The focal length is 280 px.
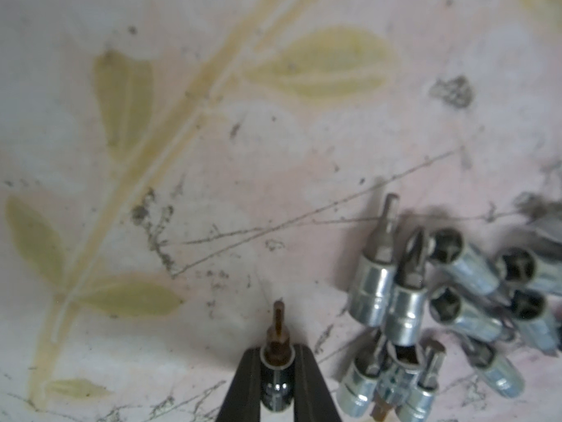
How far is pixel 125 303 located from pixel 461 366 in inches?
4.62

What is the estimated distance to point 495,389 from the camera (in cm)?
9.5

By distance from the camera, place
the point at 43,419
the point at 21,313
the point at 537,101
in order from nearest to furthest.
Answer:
the point at 537,101 → the point at 21,313 → the point at 43,419

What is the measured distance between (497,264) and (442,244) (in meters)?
0.022

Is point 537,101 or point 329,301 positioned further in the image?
point 329,301

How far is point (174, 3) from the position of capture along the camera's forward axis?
51mm

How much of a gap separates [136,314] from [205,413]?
0.053m

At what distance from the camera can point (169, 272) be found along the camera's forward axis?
0.256ft

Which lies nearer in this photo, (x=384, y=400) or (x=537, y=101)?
(x=537, y=101)

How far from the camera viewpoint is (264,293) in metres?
0.083

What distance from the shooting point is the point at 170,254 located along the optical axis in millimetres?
75

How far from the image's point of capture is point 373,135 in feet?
0.208

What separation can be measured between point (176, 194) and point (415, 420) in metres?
0.107

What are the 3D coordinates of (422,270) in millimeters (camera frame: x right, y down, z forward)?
(36, 14, 72)

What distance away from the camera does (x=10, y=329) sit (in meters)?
0.085

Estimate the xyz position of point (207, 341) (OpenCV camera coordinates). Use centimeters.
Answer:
(-2.4, 4.0, 9.1)

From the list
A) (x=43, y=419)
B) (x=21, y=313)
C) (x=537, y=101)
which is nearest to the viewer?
(x=537, y=101)

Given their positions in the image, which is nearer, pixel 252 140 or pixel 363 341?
pixel 252 140

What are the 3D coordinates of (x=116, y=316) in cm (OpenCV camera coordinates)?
(-5.1, 3.0, 8.4)

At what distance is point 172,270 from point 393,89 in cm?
7.0

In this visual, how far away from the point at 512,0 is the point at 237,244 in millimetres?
76

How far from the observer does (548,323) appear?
79mm

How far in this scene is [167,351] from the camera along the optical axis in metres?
0.092
